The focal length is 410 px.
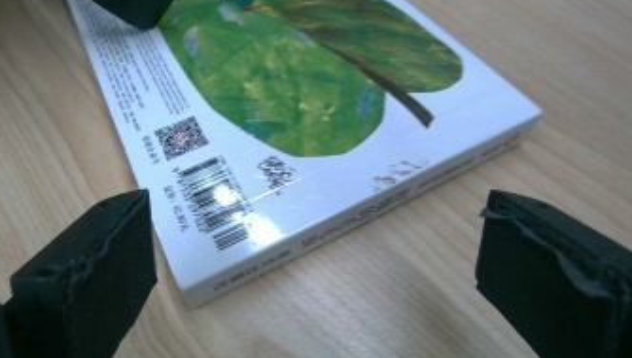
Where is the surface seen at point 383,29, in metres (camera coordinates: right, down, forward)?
(0.026, -0.059, 0.165)

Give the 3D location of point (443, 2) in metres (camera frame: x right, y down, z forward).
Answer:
(0.060, -0.084, 0.202)

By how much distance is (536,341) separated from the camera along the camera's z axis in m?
0.078

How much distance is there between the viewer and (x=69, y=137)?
5.88 inches

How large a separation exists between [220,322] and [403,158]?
74 millimetres

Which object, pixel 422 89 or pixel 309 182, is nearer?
pixel 309 182

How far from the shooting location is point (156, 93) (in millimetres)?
146

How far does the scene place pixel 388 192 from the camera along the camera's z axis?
12.8 cm

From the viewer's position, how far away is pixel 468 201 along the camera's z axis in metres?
0.144

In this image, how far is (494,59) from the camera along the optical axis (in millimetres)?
182

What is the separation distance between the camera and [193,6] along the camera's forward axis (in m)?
0.174

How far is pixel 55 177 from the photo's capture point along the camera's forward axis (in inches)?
5.50

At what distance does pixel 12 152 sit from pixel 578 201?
0.203 m

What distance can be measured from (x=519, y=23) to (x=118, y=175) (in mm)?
184

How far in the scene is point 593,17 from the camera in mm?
199

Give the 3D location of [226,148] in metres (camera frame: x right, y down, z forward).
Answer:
(-0.029, -0.010, 0.132)

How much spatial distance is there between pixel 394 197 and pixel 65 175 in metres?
0.115

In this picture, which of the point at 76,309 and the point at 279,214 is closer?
the point at 76,309

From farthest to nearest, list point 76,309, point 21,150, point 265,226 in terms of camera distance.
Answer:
1. point 21,150
2. point 265,226
3. point 76,309

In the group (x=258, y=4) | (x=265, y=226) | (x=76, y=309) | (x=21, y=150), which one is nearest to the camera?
(x=76, y=309)

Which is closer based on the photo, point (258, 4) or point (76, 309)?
point (76, 309)

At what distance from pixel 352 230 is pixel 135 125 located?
0.271 ft
